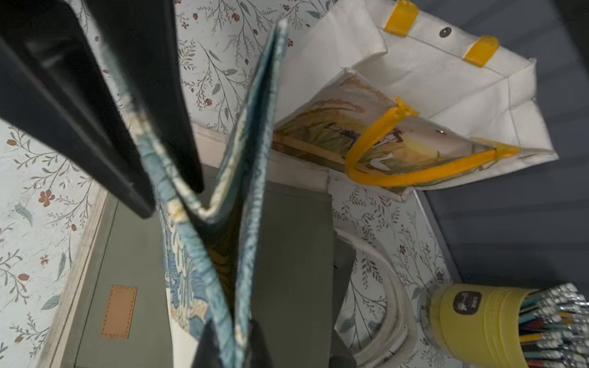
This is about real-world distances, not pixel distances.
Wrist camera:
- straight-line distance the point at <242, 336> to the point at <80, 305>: 35 centimetres
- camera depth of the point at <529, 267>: 62 centimetres
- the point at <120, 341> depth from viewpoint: 34 centimetres
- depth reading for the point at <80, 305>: 33 centimetres
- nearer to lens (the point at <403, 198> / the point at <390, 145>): The point at <390, 145>
